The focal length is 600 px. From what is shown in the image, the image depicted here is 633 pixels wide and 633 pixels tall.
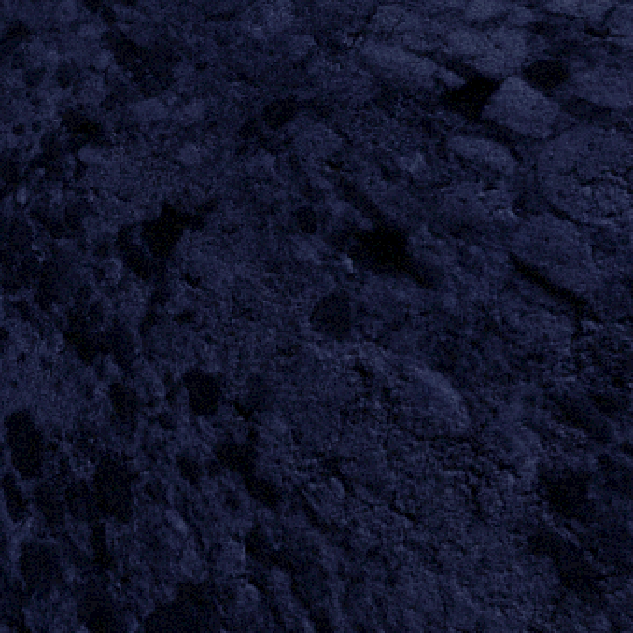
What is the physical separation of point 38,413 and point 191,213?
1.04m

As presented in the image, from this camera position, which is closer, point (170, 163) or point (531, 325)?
point (531, 325)

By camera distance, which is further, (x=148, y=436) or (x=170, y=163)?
(x=170, y=163)

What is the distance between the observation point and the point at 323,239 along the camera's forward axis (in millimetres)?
2191

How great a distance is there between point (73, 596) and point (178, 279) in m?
1.17

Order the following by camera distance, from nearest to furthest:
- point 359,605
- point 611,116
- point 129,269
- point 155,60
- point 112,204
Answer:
1. point 359,605
2. point 611,116
3. point 129,269
4. point 112,204
5. point 155,60

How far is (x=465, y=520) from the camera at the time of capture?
1.78 m

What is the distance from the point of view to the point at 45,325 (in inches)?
101

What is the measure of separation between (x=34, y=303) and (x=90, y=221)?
0.45 meters

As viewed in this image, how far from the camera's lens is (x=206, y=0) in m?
2.93

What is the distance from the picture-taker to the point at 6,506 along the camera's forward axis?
2348mm

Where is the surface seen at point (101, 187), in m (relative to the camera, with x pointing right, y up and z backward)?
(-1.04, 0.63, -2.73)

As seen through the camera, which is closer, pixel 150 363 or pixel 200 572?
pixel 200 572

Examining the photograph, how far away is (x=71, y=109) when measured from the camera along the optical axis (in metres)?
3.04

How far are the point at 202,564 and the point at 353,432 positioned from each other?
649 mm

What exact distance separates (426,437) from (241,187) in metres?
1.21

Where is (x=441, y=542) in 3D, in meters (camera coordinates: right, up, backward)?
(0.33, -0.60, -1.79)

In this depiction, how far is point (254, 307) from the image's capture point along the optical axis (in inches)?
87.1

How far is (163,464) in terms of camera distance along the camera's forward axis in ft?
7.08

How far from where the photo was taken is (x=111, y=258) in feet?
8.34

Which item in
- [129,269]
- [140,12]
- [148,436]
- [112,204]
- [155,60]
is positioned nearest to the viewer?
[148,436]

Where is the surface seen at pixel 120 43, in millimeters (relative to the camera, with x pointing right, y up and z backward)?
(-1107, 1538, -3085)

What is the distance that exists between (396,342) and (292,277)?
459 millimetres
